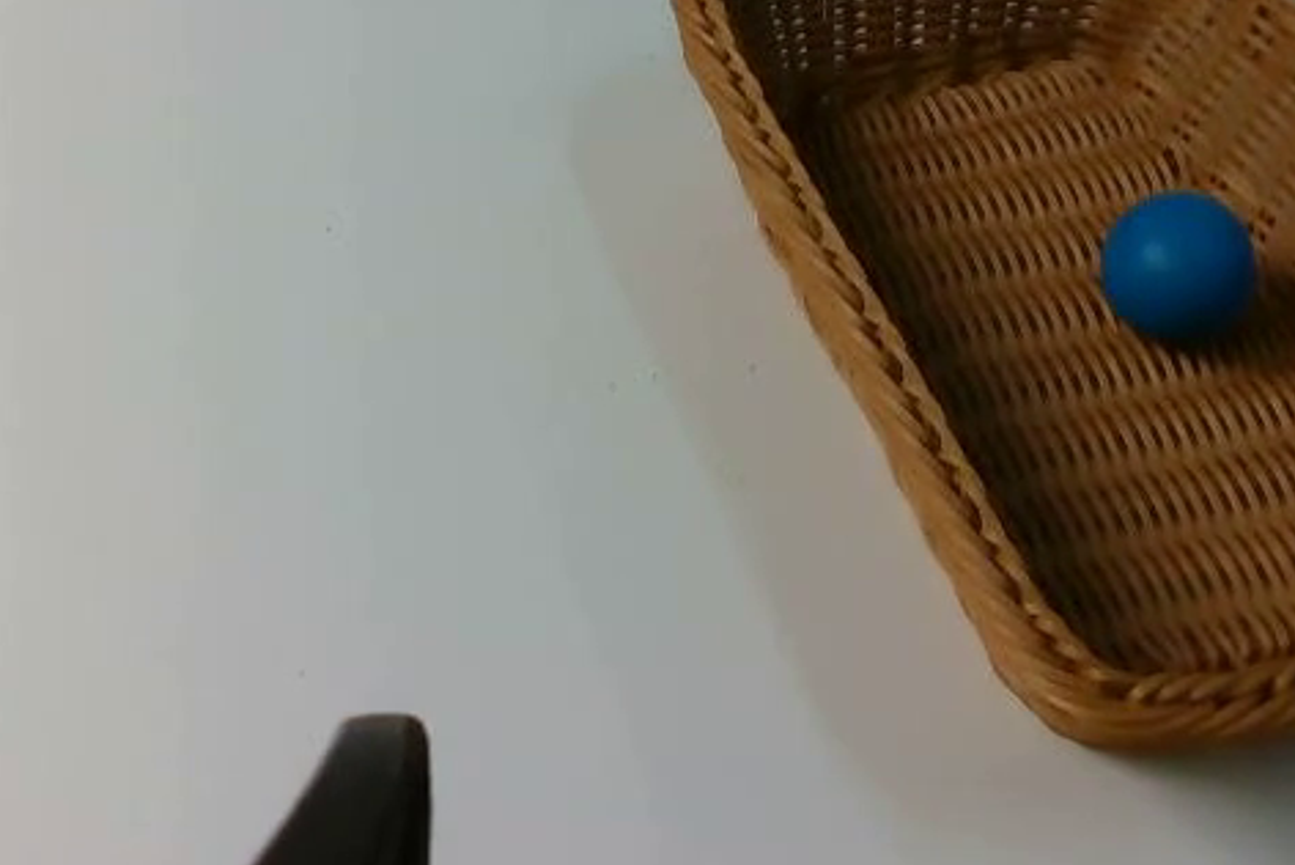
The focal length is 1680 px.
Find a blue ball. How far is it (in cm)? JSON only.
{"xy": [1175, 259], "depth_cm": 49.2}
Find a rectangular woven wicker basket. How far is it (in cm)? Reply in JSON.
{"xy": [950, 83], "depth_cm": 59.3}
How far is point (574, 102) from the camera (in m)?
0.598
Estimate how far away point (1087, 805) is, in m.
0.428
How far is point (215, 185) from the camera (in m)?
0.567
